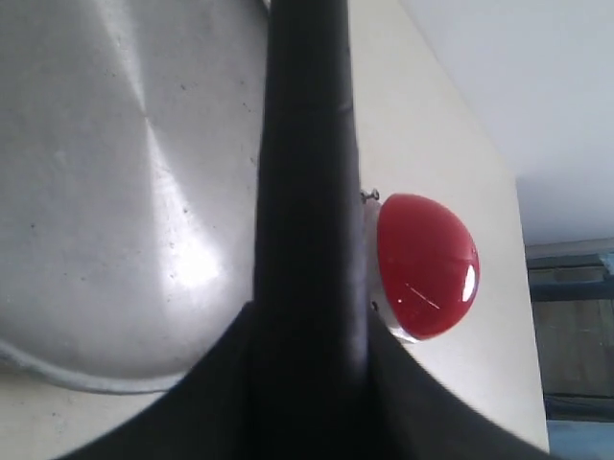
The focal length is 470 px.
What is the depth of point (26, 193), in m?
0.14
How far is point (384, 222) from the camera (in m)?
0.27
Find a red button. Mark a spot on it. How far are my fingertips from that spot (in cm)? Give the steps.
Where the fingertips would meet: pixel (312, 334), depth ≈ 12.0 cm
Red button: pixel (427, 253), depth ≈ 26.7 cm
Forward = object depth - fingertip depth = 26.7 - 12.0 = 14.7 cm
Right of the fingertips ≈ 6.7 cm
Down from the fingertips ≈ -0.7 cm
Straight-line distance = √(forward² + right² + down²) = √(14.7² + 6.7² + (-0.7)²) = 16.2 cm
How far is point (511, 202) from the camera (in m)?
0.85
